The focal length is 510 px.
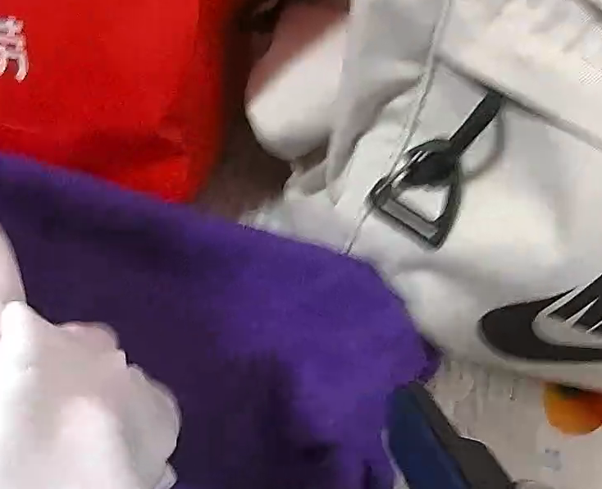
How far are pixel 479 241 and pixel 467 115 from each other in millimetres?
46

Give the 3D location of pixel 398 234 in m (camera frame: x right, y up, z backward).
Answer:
(0.038, 0.004, -0.192)

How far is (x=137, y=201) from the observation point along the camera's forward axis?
200 millimetres

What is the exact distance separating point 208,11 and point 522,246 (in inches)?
5.55

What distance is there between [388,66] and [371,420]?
0.404 ft

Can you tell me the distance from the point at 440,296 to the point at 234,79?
13.3 cm

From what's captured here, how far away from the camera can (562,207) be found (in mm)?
166

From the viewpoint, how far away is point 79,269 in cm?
20.2

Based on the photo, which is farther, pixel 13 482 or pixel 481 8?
pixel 481 8

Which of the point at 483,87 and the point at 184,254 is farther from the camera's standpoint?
the point at 184,254

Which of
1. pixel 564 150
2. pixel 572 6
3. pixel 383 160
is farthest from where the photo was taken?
pixel 383 160

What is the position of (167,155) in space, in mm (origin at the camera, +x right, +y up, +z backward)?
(-54, 37, -200)

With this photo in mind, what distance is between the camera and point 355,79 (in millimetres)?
181

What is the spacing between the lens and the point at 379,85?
0.588 feet

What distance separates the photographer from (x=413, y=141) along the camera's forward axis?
182 millimetres

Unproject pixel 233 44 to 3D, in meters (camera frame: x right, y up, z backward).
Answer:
(-0.026, 0.085, -0.202)

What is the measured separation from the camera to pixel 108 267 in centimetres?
20.4

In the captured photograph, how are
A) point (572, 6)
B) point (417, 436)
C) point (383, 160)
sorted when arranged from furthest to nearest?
point (383, 160) → point (572, 6) → point (417, 436)

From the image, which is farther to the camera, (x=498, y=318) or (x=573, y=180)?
(x=498, y=318)

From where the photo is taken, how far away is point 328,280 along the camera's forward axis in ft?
0.65

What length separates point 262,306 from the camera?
7.81 inches

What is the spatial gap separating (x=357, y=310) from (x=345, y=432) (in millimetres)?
47

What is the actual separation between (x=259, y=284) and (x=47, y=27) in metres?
0.13
